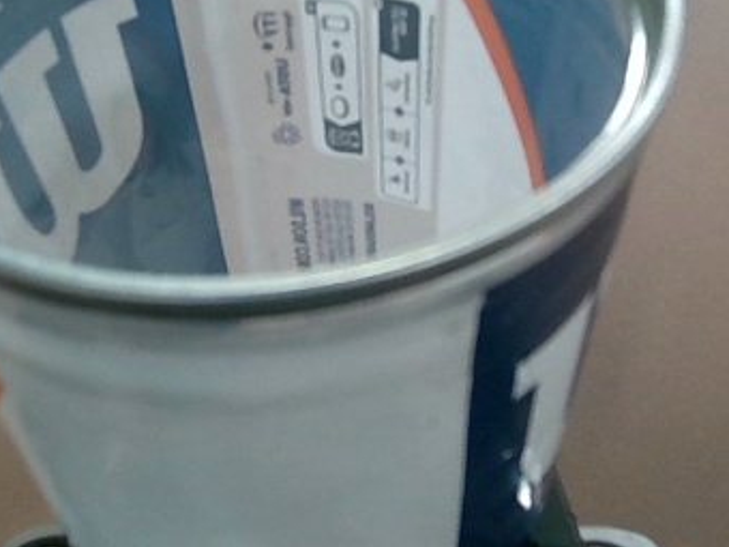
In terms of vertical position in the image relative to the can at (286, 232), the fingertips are further down.
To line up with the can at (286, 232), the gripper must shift left.
